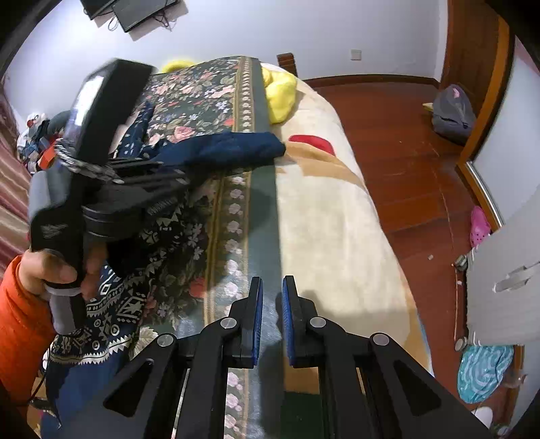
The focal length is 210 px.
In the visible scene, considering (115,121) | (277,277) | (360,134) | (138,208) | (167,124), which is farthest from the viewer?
(360,134)

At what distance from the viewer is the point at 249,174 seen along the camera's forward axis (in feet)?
0.717

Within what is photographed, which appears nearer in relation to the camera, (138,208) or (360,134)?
(138,208)

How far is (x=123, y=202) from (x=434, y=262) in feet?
3.019

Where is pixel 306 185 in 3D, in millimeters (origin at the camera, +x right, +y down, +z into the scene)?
(37, -45, 216)

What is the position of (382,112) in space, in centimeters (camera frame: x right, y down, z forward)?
(71.4, -74.4, 104.7)

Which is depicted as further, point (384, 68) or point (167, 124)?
point (384, 68)

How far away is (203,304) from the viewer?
159 mm

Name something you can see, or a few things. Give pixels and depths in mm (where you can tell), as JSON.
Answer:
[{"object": "cream blanket", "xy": [331, 216], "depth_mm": 196}, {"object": "pink slipper", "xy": [479, 226]}, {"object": "garment", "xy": [230, 149], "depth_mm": 211}, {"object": "grey bag", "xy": [451, 113]}, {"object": "white cabinet", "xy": [506, 270]}]

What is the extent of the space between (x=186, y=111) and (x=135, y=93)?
349 millimetres

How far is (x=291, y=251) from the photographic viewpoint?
171mm

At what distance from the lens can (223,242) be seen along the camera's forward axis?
181mm

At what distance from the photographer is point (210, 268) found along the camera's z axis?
0.565 ft

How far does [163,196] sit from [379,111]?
1406 millimetres

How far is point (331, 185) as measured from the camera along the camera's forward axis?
22.2cm

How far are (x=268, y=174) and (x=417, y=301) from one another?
0.744m

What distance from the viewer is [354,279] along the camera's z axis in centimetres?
16.1

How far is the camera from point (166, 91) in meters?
0.519
